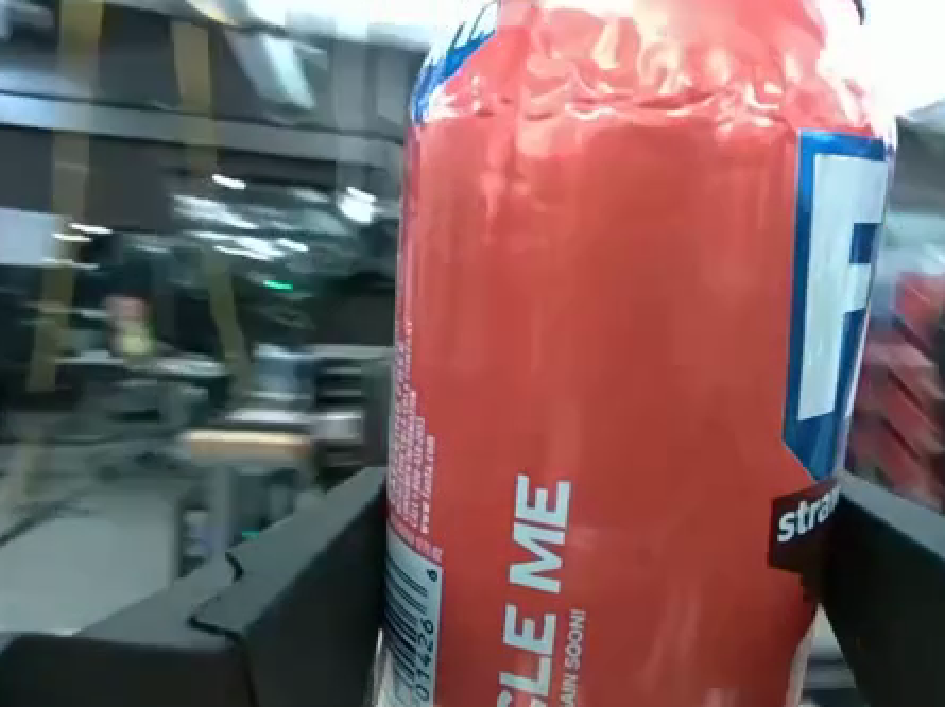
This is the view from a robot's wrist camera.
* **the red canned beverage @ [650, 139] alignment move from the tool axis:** right by 0.1 inches, up by 2.1 inches
